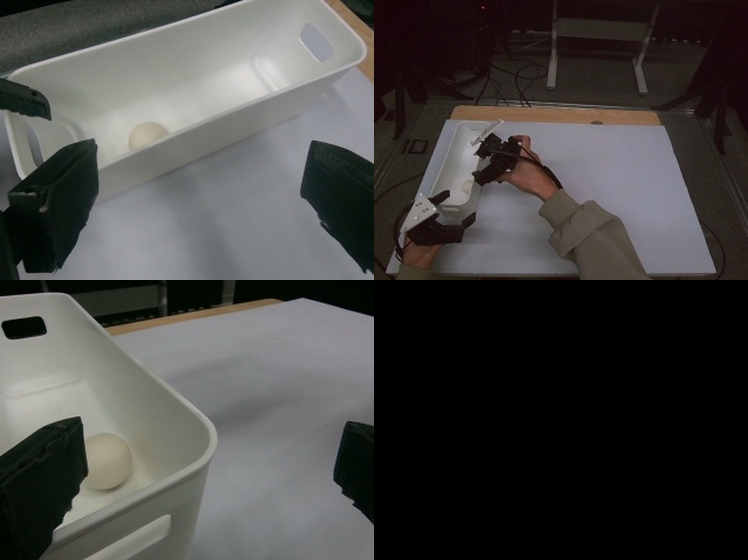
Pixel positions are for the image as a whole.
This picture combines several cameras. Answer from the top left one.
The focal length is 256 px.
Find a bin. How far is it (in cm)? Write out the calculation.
Position in the image: (253, 106)
Edge pixels: (12, 148), (363, 43)
Size in the image = √((363 − 12)² + (148 − 43)²) = 366 px
Physical size ≈ 27.5 cm
Distance from the camera = focal length × physical size ÷ size in the image = 256 × 27.5 ÷ 366 = 19.2 cm
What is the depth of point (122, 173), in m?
0.188
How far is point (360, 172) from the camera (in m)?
0.068
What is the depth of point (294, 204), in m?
0.247
